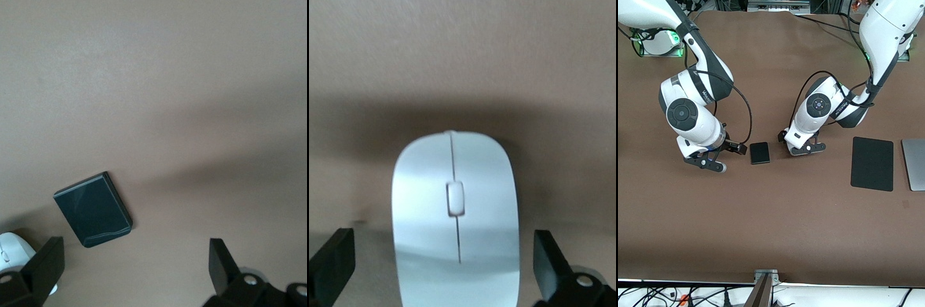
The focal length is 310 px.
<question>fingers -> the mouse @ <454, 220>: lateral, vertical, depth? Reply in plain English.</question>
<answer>0.6 cm right, 2.1 cm up and 2.6 cm back to reach the mouse @ <454, 220>.</answer>
